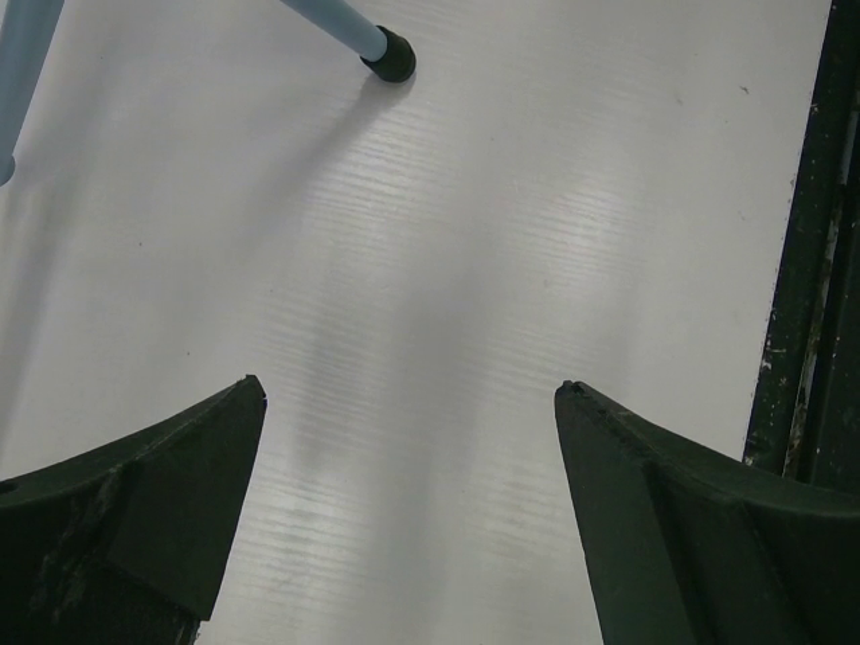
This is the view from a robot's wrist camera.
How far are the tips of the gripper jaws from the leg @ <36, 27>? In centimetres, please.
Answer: Approximately 14.3 cm
